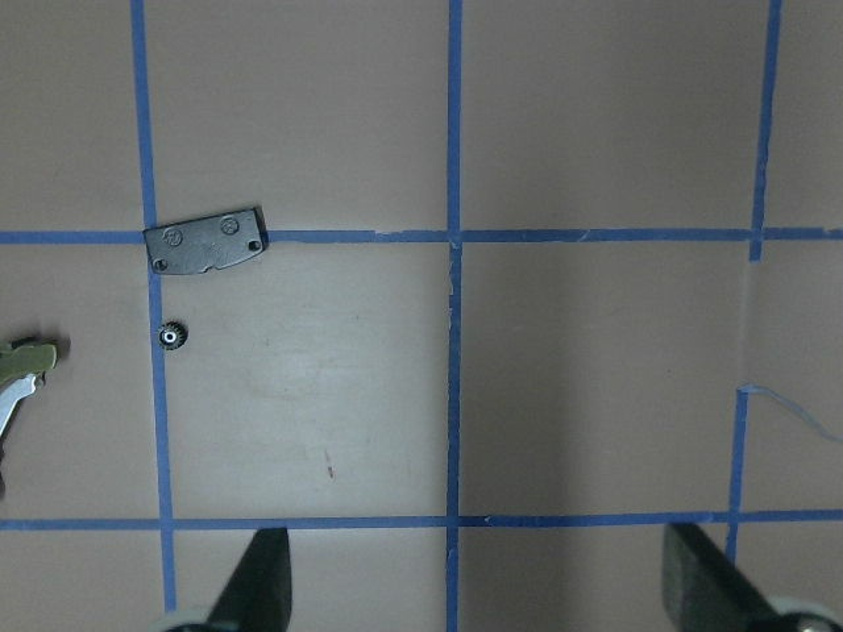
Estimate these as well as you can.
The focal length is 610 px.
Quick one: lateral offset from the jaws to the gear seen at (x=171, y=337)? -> 21.8 centimetres to the left
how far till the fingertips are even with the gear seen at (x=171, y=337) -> 33.0 centimetres
